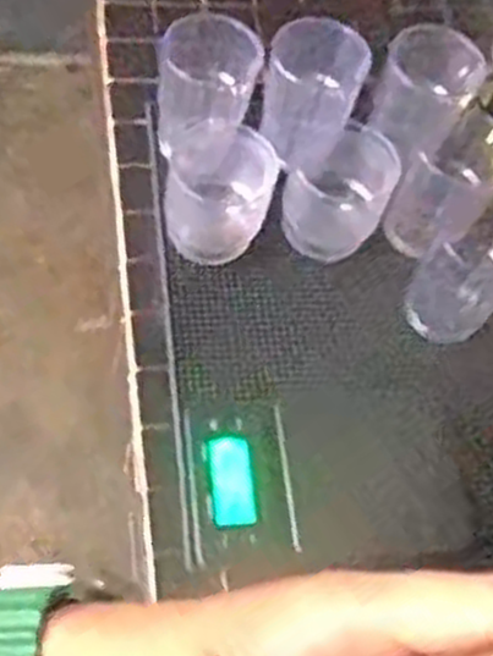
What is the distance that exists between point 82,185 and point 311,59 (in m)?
1.154

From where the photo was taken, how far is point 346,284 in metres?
0.826

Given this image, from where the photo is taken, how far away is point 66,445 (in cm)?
169.0

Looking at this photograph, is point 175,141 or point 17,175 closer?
point 175,141

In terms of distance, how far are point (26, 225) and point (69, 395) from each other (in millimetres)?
360

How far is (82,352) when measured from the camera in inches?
69.36

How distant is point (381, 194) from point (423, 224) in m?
0.047

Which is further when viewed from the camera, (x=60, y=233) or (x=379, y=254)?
(x=60, y=233)

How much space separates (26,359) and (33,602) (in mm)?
1499

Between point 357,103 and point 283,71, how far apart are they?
3.64 inches

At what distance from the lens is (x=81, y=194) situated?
1.906 m

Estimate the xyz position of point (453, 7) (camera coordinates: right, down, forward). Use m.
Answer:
(0.230, -0.358, 1.118)

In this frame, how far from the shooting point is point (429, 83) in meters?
0.824

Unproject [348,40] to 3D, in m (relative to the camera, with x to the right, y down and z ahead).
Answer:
(0.085, -0.243, 0.839)

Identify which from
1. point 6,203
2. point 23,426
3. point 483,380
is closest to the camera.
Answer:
point 483,380

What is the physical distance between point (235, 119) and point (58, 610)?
1.983ft

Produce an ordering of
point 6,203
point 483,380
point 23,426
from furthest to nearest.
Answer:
point 6,203 → point 23,426 → point 483,380

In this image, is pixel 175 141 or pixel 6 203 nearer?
pixel 175 141

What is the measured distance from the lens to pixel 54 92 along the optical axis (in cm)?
209.7

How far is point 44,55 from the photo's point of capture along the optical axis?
2.125 metres

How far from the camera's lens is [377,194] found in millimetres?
824

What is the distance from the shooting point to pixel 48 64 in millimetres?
2121

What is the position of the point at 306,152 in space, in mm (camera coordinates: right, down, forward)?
(50, -147, 825)
